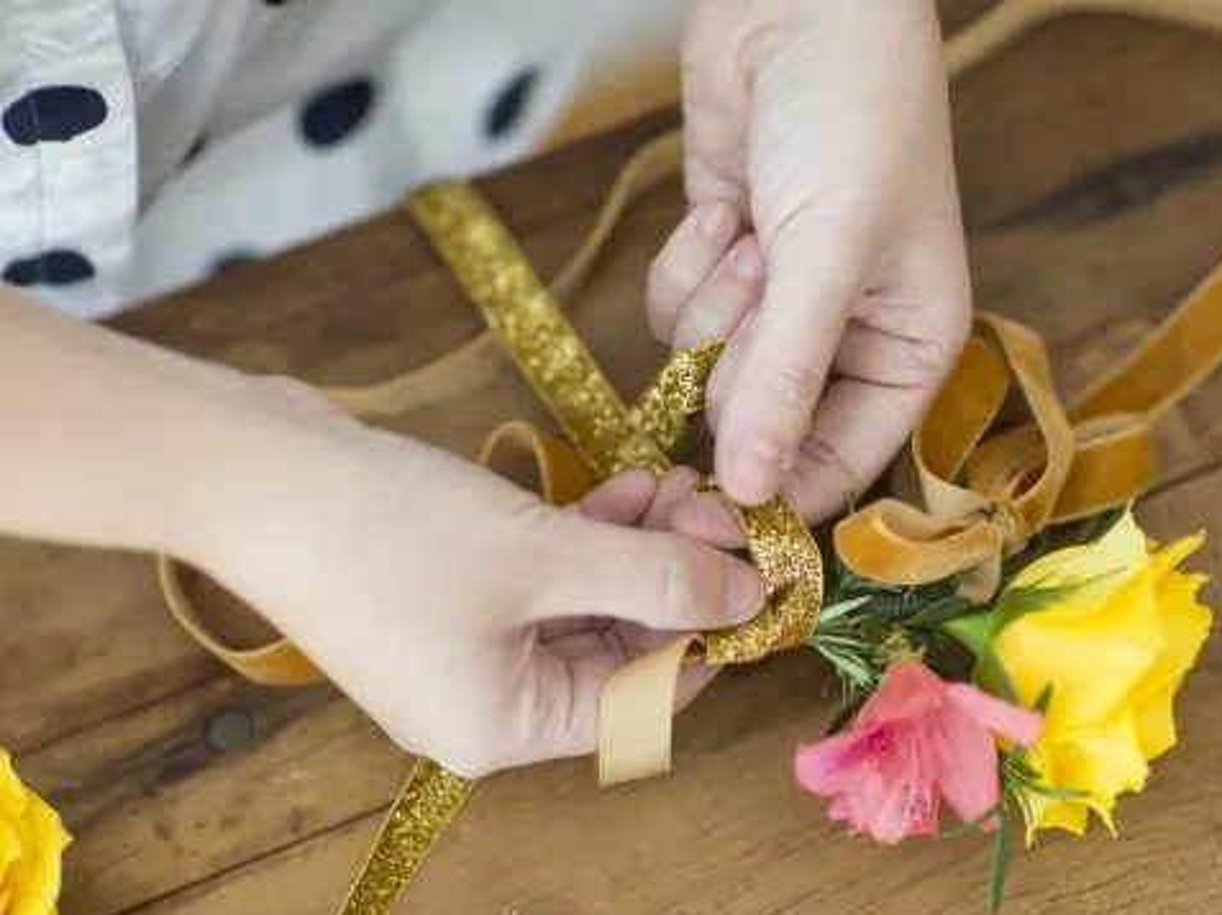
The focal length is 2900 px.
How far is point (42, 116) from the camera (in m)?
0.607
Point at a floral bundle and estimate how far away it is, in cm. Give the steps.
Pixel: (1005, 688)
Opposite edges: (805, 785), (1195, 601)
Apparent size = √((1195 - 805)² + (785 - 601)²) = 431 px
Real size ≈ 8.4 cm
Depth = focal length × real size / apparent size = 2900 × 8.4 / 431 = 56.5 cm
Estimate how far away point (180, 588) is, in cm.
62.7
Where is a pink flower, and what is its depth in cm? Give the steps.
Pixel: (915, 754)
Opposite edges: (813, 793), (1031, 711)
Apparent size = √((1031 - 813)² + (793 - 711)²) = 233 px
Real size ≈ 4.4 cm
Depth = focal length × real size / apparent size = 2900 × 4.4 / 233 = 54.8 cm
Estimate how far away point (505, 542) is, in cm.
55.9
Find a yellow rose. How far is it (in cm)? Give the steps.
Pixel: (1102, 667)
Opposite edges: (1067, 829), (1131, 513)
Apparent size = √((1131 - 1067)² + (829 - 513)²) = 322 px
Real size ≈ 6.3 cm
Depth = focal length × real size / apparent size = 2900 × 6.3 / 322 = 56.7 cm
